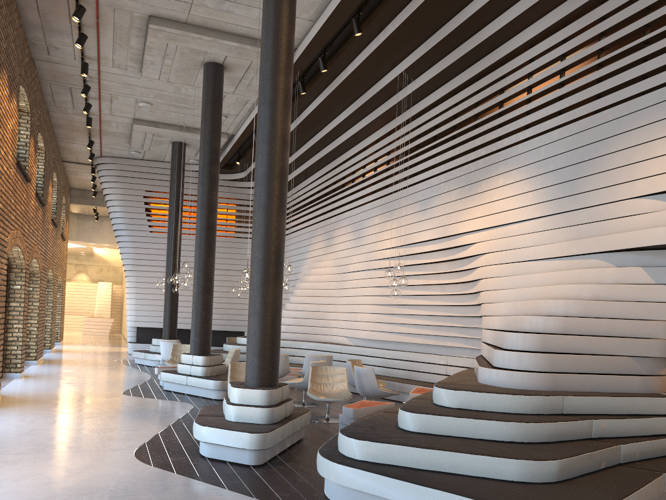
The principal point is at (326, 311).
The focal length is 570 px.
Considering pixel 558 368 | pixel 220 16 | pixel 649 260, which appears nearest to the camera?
pixel 558 368

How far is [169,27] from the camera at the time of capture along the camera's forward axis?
30.2ft

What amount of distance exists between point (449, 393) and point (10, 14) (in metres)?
8.41

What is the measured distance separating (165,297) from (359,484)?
39.6 feet

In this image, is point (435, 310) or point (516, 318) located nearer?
point (516, 318)

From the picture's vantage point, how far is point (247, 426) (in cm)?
587

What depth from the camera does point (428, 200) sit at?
9.76m

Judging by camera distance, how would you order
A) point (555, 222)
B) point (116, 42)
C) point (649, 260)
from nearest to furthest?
point (649, 260) < point (555, 222) < point (116, 42)

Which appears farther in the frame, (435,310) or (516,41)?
(435,310)

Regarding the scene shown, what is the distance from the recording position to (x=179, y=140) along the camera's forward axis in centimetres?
1524

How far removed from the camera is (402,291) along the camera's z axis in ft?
35.8

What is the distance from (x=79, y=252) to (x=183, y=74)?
27.2 m

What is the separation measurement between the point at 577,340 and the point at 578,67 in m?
5.97

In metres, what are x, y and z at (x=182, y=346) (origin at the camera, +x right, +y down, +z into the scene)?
(-3.15, 0.76, 12.55)

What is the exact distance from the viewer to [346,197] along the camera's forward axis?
13131 mm

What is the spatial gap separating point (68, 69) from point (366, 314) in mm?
7684

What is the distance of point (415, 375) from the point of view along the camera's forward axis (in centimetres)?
1084

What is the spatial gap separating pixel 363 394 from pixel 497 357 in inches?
138

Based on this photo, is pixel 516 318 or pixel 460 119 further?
pixel 460 119

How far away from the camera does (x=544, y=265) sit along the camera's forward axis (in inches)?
278

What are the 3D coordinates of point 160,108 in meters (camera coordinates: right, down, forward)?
(-3.84, -4.71, 13.28)

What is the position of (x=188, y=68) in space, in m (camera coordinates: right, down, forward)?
(-2.57, -4.54, 10.67)

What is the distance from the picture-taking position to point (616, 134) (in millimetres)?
6163
